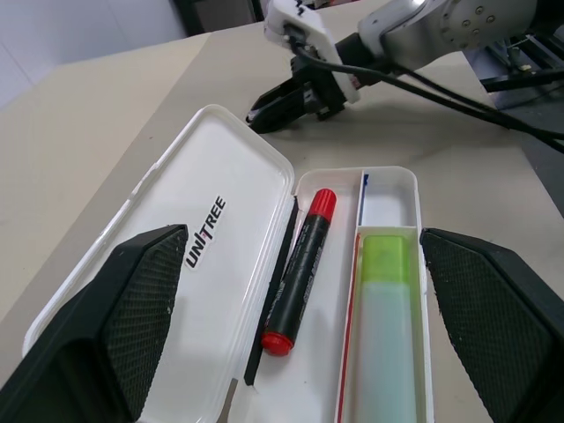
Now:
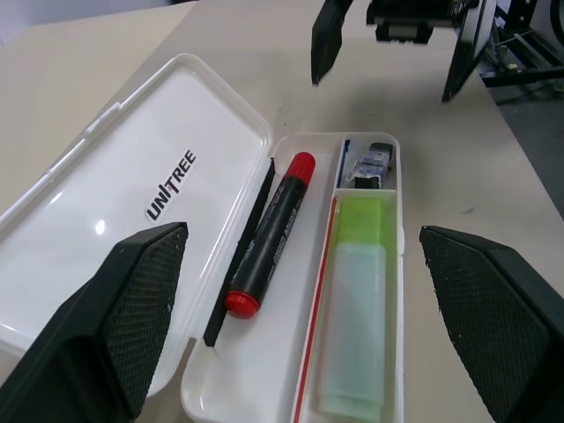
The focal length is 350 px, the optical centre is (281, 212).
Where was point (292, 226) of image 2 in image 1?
[318, 265]
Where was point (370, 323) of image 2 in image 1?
[399, 362]
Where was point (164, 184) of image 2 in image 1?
[199, 232]
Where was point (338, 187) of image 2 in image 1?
[360, 223]
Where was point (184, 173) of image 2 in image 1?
[216, 219]
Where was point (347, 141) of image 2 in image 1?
[366, 175]
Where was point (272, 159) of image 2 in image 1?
[295, 197]
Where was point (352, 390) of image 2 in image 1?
out of view
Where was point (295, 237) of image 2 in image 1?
[322, 276]
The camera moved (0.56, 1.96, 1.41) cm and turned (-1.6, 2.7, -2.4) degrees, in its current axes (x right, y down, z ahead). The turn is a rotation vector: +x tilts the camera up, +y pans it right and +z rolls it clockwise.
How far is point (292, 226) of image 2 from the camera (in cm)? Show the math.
Match in image 1: (318, 265)
Lens distortion: small
Corrected for the turn = (318, 265) rotated by (1.6, -2.7, 2.4) degrees = (299, 256)
Disparity in y = 256 − 226 = 30 px
Pixels from centre = 256 − 212 = 44 px
Depth = (focal length × move down − pixels from centre × move ahead) / disparity = (350 × 1.96 − 44 × 1.41) / 30 = (686 − 62.04) / 30 = 623.96 / 30 = 20.8 cm
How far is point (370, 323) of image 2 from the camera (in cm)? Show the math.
Match in image 1: (399, 362)
Lens distortion: small
Corrected for the turn = (399, 362) rotated by (1.6, -2.7, 2.4) degrees = (374, 353)
Disparity in y = 353 − 323 = 30 px
Pixels from centre = 353 − 212 = 141 px
Depth = (focal length × move down − pixels from centre × move ahead) / disparity = (350 × 1.96 − 141 × 1.41) / 30 = (686 − 198.81) / 30 = 487.19 / 30 = 16.2 cm
